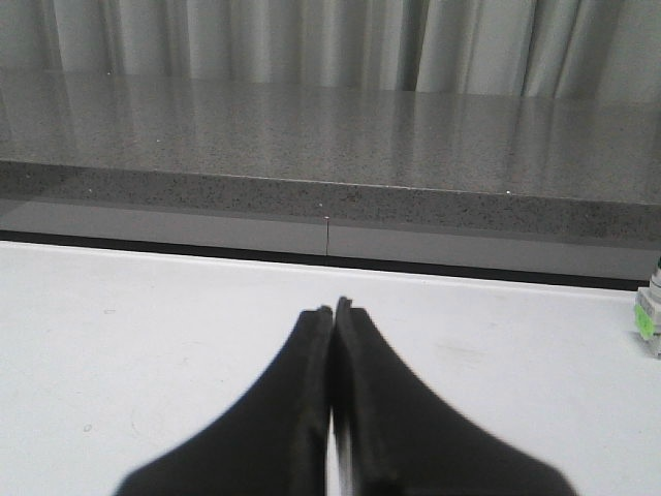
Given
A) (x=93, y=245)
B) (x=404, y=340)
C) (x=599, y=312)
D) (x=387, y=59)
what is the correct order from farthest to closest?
(x=387, y=59)
(x=93, y=245)
(x=599, y=312)
(x=404, y=340)

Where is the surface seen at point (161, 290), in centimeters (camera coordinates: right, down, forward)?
(-16.4, 6.4, 49.2)

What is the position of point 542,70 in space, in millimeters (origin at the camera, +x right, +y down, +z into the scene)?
(431, -314, 1041)

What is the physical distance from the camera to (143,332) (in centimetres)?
43.0

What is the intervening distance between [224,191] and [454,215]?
23.6 centimetres

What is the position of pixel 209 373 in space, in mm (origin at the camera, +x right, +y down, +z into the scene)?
(-93, 112, 385)

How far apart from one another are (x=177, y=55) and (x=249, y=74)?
0.17m

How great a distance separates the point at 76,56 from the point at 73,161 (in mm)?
714

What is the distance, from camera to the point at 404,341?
43.1cm

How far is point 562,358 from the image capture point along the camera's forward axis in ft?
1.37

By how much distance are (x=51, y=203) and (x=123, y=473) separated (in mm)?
352

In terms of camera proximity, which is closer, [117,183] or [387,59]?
[117,183]

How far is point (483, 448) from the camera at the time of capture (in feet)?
0.21

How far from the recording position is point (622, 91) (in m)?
1.09

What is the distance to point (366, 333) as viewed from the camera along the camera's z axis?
0.11 metres

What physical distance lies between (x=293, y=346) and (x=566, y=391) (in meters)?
0.35

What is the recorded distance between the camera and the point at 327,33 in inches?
42.05

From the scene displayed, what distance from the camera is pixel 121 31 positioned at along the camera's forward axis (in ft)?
3.58

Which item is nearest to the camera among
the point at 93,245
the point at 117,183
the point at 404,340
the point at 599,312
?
the point at 404,340

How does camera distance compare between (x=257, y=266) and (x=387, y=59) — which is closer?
(x=257, y=266)

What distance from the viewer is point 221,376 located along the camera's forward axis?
1.258 ft

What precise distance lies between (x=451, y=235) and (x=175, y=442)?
326 millimetres
